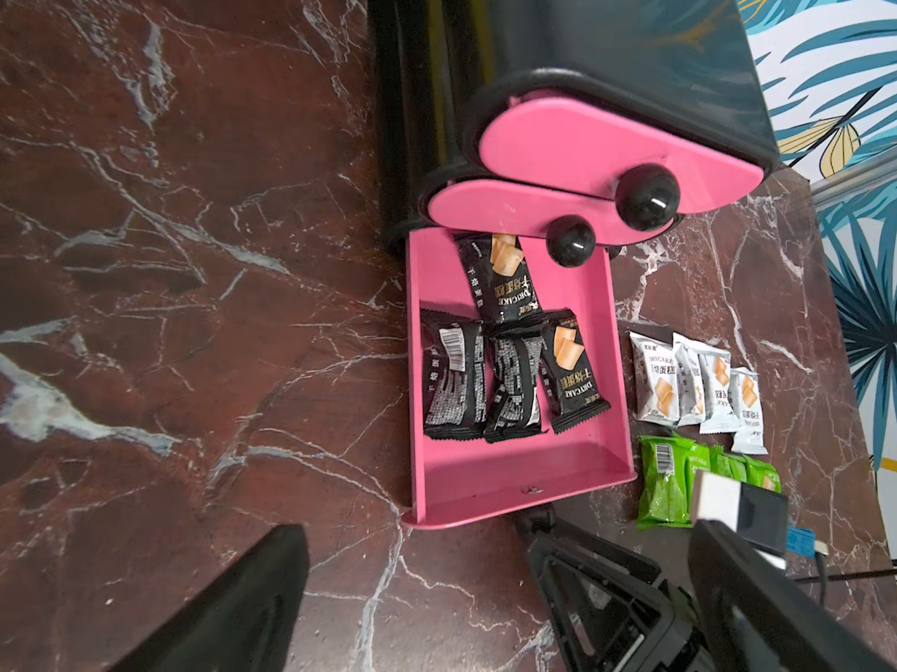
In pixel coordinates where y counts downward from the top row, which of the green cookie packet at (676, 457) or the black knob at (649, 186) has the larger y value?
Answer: the green cookie packet
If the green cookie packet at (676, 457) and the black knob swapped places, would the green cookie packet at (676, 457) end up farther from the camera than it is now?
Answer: no
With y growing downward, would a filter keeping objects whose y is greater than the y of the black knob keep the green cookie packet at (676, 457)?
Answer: yes
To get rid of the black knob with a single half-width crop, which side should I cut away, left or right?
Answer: right
